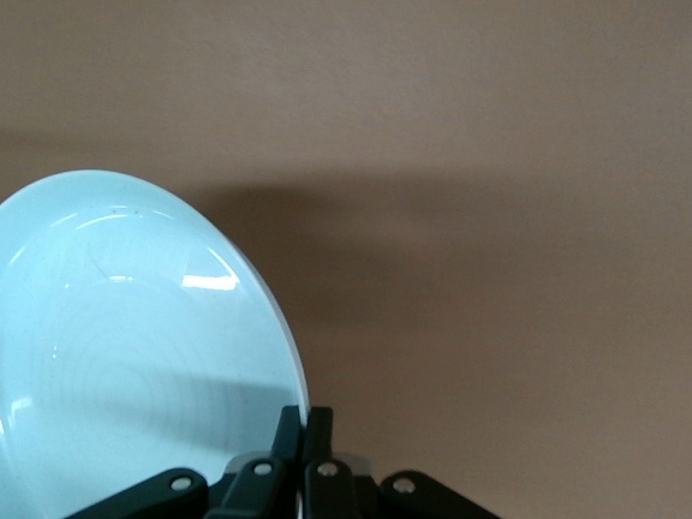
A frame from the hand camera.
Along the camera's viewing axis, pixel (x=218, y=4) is 31.9 cm out.
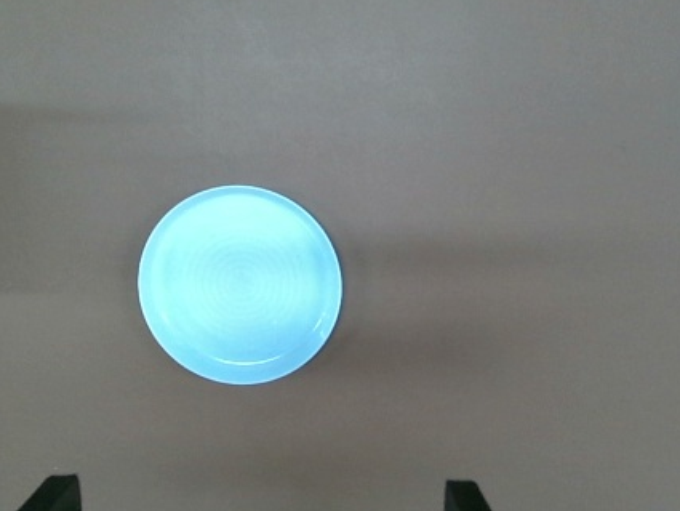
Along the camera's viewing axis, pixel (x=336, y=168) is 55.5 cm out.
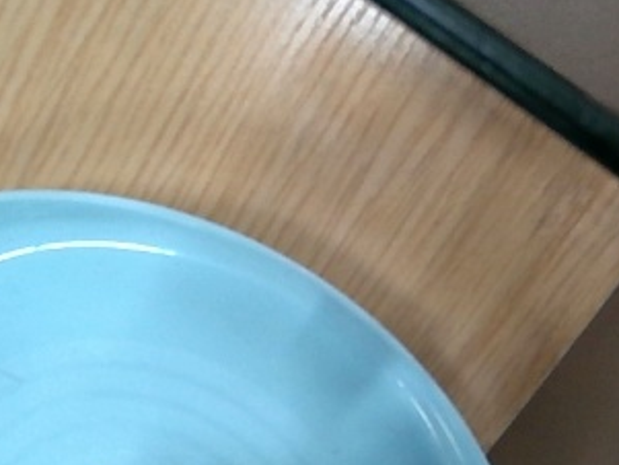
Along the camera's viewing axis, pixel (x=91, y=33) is 16.9 cm out.
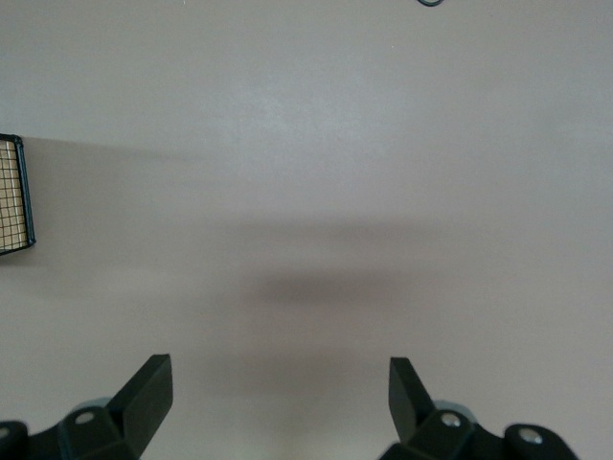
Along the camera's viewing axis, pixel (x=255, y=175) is 52.5 cm out.
